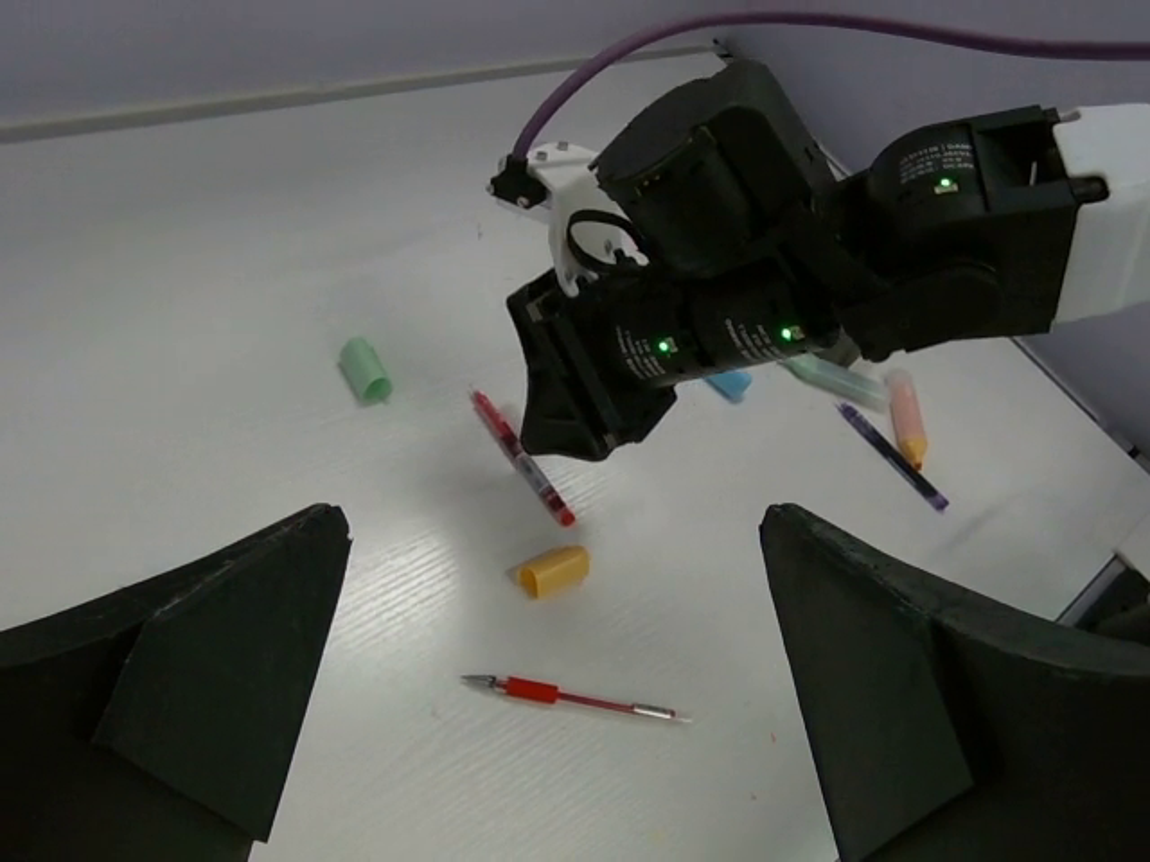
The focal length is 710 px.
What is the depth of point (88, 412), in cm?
40.9
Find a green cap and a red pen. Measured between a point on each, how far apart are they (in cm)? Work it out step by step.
Green cap: at (362, 367), depth: about 45.7 cm
Red pen: at (500, 430), depth: about 47.7 cm
Offset in the image plane: about 9.7 cm
Depth offset = 47.7 - 45.7 = 2.0 cm
Total distance = sqrt(offset in the image plane^2 + depth offset^2) = sqrt(9.7^2 + 2.0^2) = 9.9 cm
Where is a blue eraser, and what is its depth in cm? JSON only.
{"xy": [732, 387], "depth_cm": 55.5}
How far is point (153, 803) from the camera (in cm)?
8.4
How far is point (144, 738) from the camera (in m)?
0.082
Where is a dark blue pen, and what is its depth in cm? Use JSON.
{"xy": [872, 435], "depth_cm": 57.8}
